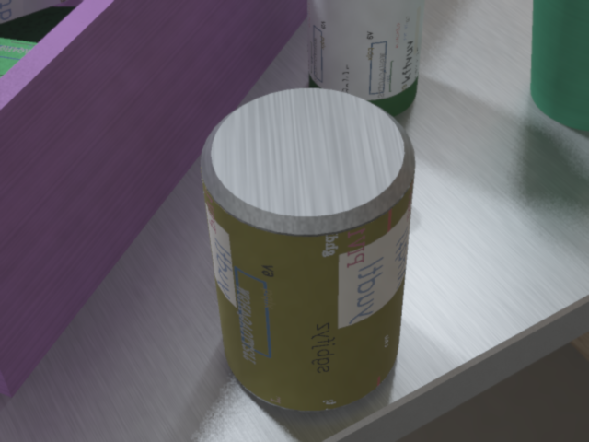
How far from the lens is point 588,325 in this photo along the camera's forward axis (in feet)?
1.429

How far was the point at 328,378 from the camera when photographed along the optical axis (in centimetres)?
36.0

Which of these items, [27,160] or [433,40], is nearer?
[27,160]

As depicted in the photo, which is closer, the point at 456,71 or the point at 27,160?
the point at 27,160

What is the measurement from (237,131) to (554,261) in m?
0.178

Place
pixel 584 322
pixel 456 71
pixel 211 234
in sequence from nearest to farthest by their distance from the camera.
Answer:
pixel 211 234 → pixel 584 322 → pixel 456 71

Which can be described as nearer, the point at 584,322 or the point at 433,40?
the point at 584,322

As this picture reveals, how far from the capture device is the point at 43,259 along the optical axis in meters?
0.380

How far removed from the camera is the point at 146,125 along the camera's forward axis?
1.404 ft

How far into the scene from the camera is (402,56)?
0.481 metres

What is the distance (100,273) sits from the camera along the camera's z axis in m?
0.428

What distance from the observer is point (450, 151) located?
487mm

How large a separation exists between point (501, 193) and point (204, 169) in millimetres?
193

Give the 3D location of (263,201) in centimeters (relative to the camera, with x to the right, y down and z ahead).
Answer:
(-1.0, -0.6, 30.8)

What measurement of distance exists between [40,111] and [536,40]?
10.24 inches

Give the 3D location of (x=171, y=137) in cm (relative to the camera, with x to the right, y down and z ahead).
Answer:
(-5.9, -4.0, 45.4)

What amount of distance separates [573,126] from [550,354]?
0.825 meters

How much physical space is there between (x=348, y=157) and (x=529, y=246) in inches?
6.00

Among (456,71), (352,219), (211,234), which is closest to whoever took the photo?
(352,219)

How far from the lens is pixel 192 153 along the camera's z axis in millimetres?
481

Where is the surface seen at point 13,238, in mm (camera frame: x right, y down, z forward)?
(-106, 6, 357)

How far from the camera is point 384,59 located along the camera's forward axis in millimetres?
476

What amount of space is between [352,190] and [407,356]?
0.373ft
